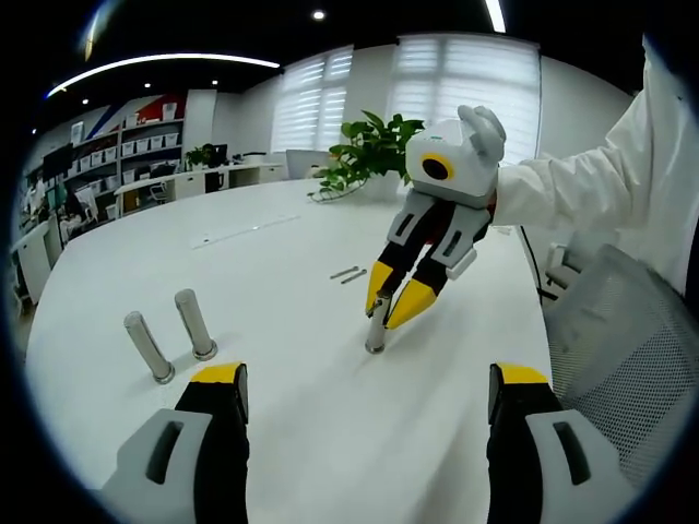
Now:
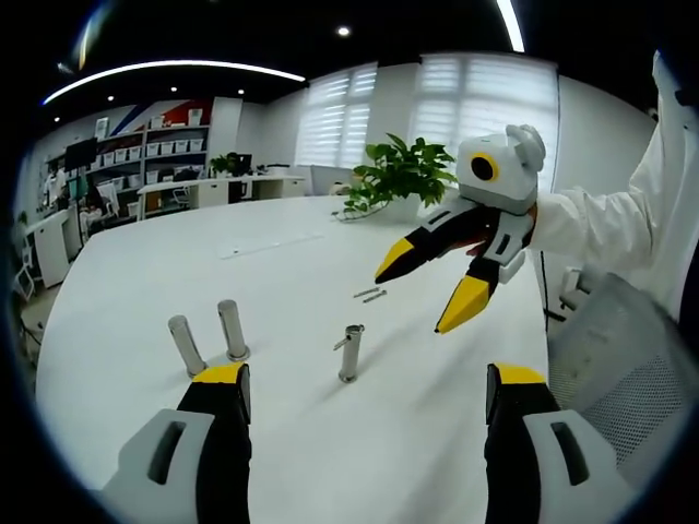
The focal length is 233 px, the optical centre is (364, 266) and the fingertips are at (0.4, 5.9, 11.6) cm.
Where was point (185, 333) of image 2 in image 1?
[142, 332]
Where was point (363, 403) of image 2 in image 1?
[350, 389]
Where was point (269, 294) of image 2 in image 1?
[239, 281]
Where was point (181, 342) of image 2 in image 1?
[140, 341]
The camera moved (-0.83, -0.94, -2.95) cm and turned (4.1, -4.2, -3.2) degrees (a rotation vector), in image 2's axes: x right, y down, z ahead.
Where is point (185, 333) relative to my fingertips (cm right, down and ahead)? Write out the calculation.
Match in image 1: (142, 332)
Lens distortion: too large to triangulate
Depth by eye ~ 14.9 cm
Right of the camera ~ -15.5 cm
Down from the camera ~ 5.8 cm
From the fingertips = (right, down, depth) - fingertips = (-15.5, 5.8, 14.9) - (0.4, 5.9, 11.6) = (-15.9, -0.1, 3.3) cm
Would the fingertips close on that exact spot? no
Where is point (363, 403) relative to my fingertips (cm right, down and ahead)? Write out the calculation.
Match in image 1: (350, 389)
Lens distortion: too large to triangulate
Depth by eye ~ 18.4 cm
Right of the camera ~ -0.2 cm
Down from the camera ~ 12.4 cm
From the fingertips = (right, down, depth) - fingertips = (-0.2, 12.4, 18.4) - (0.4, 5.9, 11.6) = (-0.6, 6.5, 6.8) cm
Would the fingertips close on that exact spot? no
